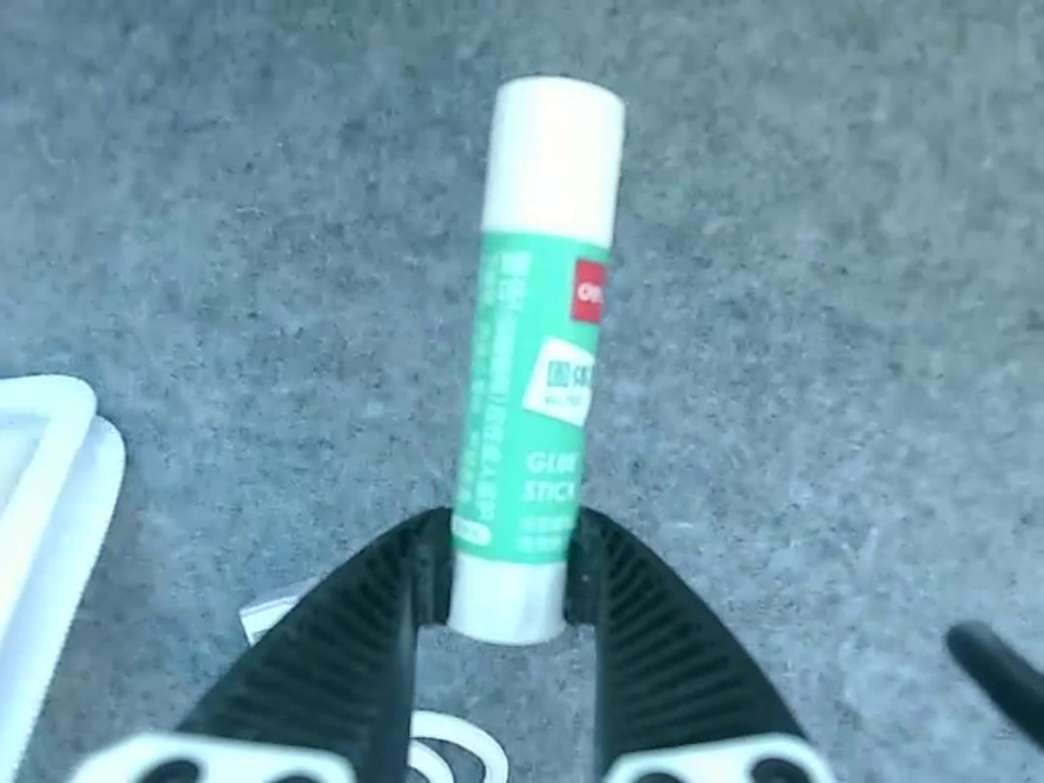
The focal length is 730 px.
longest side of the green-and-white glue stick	8.9 centimetres.
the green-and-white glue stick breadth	2.0 centimetres.
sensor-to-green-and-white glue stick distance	11.5 centimetres.
